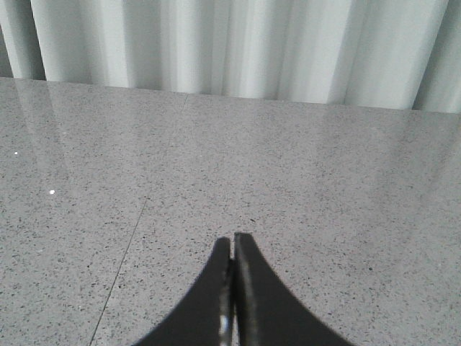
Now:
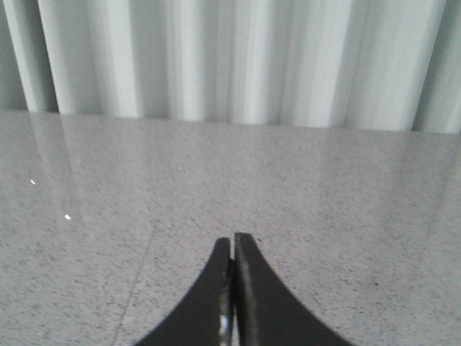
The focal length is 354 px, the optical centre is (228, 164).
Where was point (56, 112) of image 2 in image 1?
[43, 80]
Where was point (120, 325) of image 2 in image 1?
[104, 307]
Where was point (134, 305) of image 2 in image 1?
[120, 286]
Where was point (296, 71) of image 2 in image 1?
[296, 43]
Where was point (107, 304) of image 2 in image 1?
[92, 285]
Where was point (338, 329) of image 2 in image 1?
[330, 315]
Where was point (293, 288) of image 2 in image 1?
[285, 272]
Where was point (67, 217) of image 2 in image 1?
[51, 191]
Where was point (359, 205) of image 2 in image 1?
[356, 186]
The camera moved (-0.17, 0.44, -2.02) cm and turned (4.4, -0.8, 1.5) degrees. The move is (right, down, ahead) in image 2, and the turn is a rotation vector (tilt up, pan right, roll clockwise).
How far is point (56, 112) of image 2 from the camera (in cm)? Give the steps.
Same point in image 1: (43, 80)
Lens distortion: small
With the camera's turn undone = (43, 80) rotated by (-4.4, 0.8, -1.5) degrees = (50, 113)
Disparity in x = 50 - 56 = -6 px, too small to triangulate
Estimated depth ≈ 76.4 cm
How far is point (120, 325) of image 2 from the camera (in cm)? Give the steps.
Same point in image 1: (104, 307)
Lens distortion: small
With the camera's turn undone = (104, 307) rotated by (-4.4, 0.8, -1.5) degrees = (110, 342)
Disparity in y = 342 - 325 = 17 px
Pixels from centre = 342 - 164 = 178 px
Depth = (focal length × move down - pixels from centre × move ahead) / disparity = (354 × 0.44 - 178 × (-2.02)) / 17 = (155.76 - (-359.56)) / 17 = 515.32 / 17 = 30.3 cm
